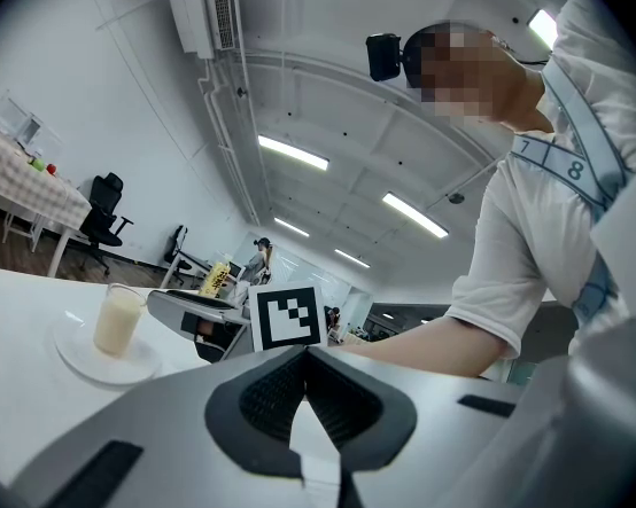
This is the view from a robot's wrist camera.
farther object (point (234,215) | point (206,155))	Point (234,215).
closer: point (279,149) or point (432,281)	Point (279,149).
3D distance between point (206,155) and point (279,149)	1.73 m.
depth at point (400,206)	2.48 m.
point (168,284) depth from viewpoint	2.46 m.
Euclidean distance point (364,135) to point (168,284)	4.22 m.
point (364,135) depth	2.48 m.
